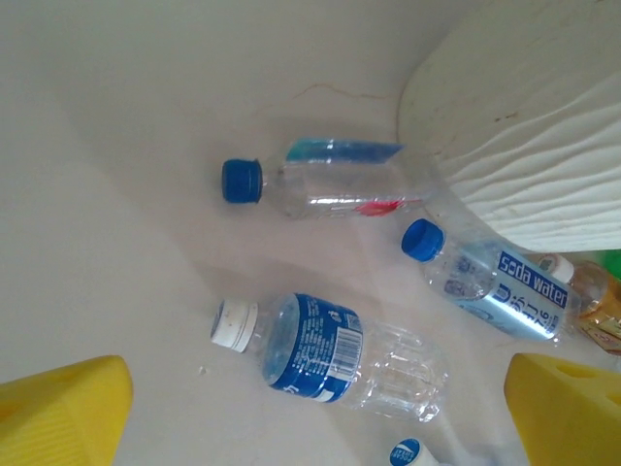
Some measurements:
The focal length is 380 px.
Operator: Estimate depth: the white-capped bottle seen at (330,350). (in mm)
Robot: about 228 millimetres
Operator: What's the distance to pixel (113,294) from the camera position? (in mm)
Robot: about 248 millimetres
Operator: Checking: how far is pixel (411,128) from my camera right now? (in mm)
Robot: about 327 millimetres
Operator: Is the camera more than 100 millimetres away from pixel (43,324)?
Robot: yes
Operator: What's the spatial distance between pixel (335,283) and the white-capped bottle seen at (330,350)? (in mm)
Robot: about 82 millimetres
